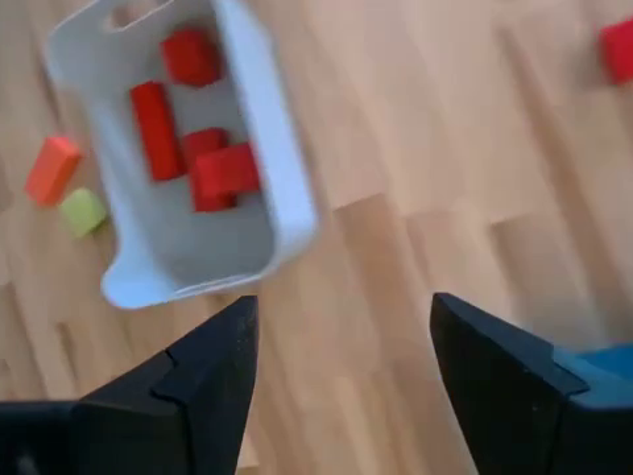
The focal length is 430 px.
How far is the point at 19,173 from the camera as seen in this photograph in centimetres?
41.3

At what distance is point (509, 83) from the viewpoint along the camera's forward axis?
263 mm

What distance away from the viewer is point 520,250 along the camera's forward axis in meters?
0.27

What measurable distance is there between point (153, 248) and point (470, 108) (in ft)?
0.83

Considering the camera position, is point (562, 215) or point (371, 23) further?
point (371, 23)

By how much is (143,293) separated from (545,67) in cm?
29.9

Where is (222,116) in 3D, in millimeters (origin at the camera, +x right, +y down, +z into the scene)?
(-73, -93, 329)

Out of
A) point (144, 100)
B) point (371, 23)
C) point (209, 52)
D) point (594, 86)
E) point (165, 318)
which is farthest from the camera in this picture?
point (165, 318)

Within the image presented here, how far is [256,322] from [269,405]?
0.27 meters

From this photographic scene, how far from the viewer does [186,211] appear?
0.35 metres

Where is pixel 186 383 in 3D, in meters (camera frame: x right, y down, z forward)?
(-0.019, 0.022, 0.063)

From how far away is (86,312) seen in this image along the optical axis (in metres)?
0.40

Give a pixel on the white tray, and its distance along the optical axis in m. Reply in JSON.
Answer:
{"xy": [274, 198], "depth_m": 0.256}

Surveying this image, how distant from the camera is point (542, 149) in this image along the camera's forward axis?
26.0cm

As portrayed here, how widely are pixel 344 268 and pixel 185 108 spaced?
180 millimetres

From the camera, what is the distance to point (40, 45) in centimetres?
39.1

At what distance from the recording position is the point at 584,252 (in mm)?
257

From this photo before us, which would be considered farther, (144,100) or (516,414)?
(144,100)
